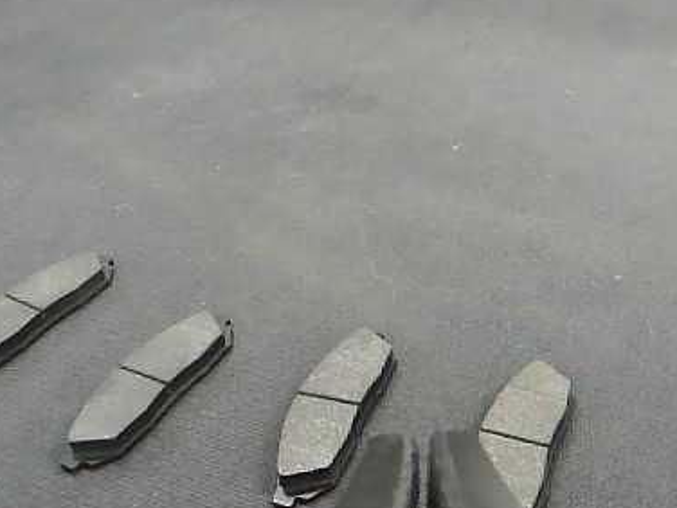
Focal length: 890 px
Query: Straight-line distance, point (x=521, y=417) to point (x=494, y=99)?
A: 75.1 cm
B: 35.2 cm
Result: B
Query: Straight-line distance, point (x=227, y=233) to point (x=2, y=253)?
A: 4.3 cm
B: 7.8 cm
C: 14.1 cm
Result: C
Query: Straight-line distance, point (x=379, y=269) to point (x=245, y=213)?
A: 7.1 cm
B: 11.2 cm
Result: B
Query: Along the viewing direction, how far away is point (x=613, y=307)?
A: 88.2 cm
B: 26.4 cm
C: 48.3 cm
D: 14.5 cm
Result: C
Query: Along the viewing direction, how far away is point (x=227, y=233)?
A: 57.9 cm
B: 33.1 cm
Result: A
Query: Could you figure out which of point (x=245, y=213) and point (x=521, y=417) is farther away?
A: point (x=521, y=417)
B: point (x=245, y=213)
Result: B
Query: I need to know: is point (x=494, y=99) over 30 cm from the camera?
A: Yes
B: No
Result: A
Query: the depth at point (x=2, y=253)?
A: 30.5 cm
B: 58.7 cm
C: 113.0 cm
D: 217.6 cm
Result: B
